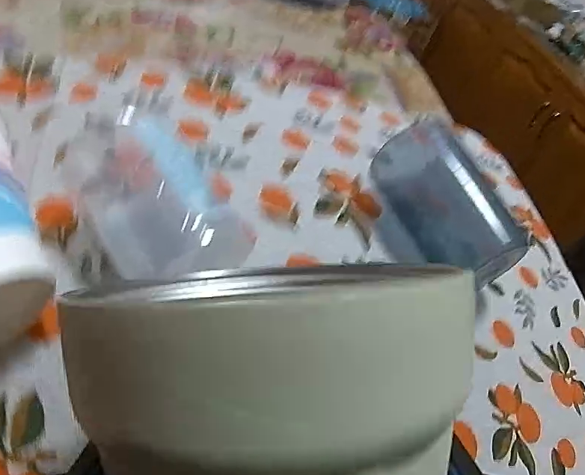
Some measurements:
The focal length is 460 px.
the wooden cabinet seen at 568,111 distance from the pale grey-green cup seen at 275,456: 1.55 meters.
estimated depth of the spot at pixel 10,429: 0.14 meters.
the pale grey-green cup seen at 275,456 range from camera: 0.06 meters.
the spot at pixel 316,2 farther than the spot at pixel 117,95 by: 1.06 meters.
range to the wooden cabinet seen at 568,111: 1.25 meters.
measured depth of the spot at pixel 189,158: 0.20 meters.
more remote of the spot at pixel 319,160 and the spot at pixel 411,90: The spot at pixel 411,90.
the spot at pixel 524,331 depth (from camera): 0.29 meters.
